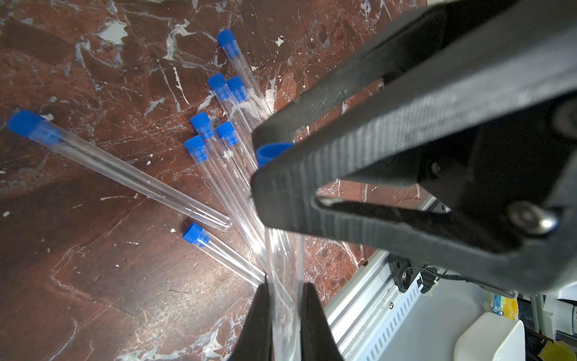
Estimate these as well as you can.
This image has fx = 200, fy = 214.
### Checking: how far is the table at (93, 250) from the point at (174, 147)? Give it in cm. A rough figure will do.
about 9 cm

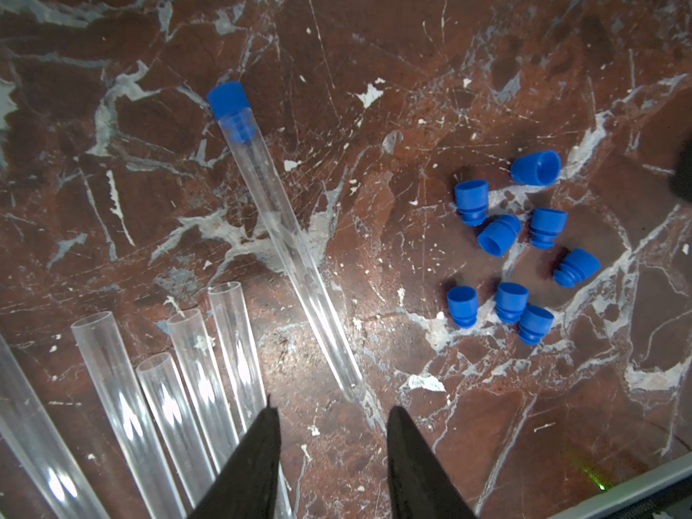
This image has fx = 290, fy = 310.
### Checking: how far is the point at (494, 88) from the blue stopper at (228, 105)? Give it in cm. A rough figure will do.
about 13 cm

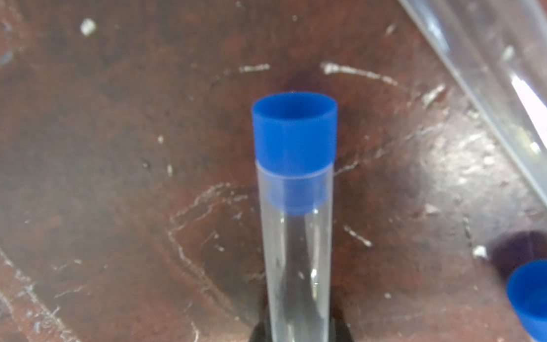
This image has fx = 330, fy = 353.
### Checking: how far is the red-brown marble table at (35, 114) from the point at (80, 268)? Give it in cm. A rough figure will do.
about 4 cm

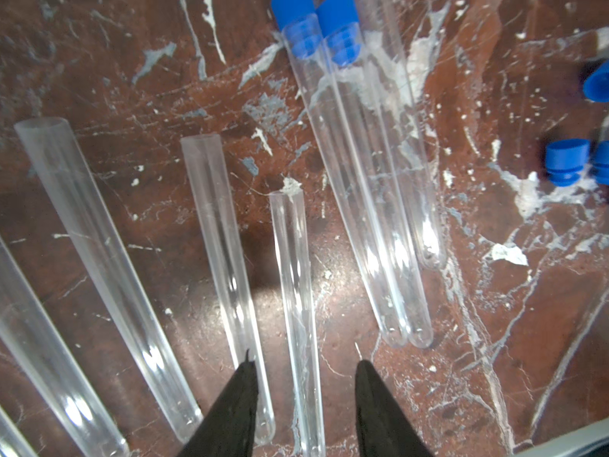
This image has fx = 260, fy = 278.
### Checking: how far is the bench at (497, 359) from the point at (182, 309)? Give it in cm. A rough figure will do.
about 19 cm

